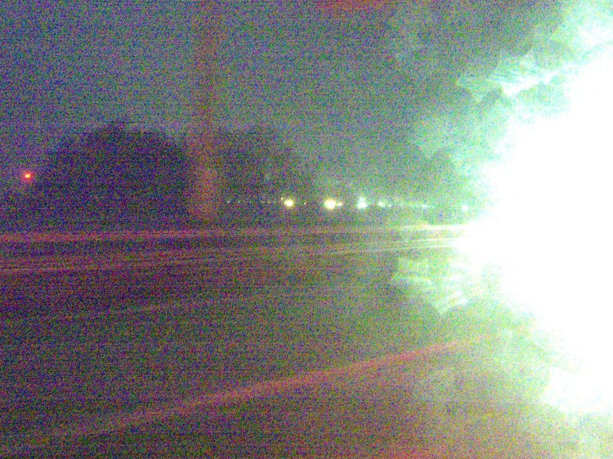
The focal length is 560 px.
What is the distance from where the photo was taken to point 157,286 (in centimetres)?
1062

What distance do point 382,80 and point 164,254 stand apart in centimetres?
952

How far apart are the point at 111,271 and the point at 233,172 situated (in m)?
3.93

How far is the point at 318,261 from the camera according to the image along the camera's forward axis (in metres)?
14.3

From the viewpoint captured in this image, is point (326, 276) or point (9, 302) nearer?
point (9, 302)

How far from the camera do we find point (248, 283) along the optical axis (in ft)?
40.5

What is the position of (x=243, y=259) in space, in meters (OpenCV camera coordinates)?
(-1.46, 0.68, 12.95)

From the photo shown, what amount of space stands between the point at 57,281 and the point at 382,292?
6184 millimetres

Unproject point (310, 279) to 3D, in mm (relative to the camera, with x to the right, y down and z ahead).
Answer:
(71, 1134, 13636)

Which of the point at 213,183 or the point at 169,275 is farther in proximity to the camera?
the point at 213,183

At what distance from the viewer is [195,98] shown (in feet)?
42.7

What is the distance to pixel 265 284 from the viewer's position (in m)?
12.4

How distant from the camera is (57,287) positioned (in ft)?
31.3

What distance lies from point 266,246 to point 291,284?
1071 mm

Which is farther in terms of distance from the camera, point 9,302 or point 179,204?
point 179,204

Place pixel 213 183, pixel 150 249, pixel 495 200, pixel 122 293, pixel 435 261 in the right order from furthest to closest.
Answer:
pixel 495 200 > pixel 435 261 > pixel 213 183 > pixel 150 249 > pixel 122 293

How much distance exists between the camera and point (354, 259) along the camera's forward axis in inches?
589

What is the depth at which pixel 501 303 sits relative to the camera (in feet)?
32.1

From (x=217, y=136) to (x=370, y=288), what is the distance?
5074mm

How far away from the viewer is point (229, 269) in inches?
489

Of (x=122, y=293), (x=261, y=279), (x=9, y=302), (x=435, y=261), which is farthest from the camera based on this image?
(x=435, y=261)

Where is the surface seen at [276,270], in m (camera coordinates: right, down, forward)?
(-0.71, 0.91, 13.02)

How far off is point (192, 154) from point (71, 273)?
163 inches
